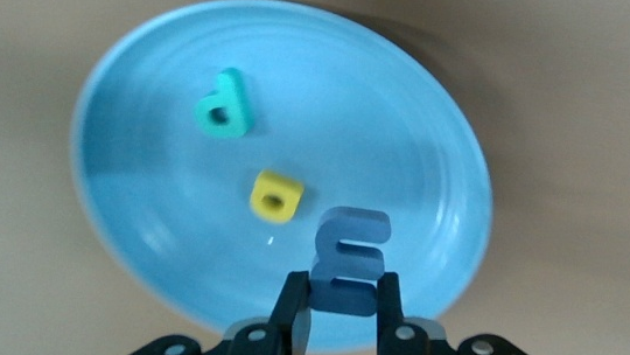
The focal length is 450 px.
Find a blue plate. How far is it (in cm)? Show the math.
Location: (355, 120)
Endpoints: (74, 175), (479, 148)
Apparent span = sqrt((479 - 74)^2 + (175 - 148)^2) = 406 px
True span ≈ 18.8 cm
Depth = focal length * true span / apparent span = 450 * 18.8 / 406 = 20.8 cm
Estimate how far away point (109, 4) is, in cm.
20.3
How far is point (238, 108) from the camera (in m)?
0.20
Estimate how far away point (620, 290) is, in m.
0.24
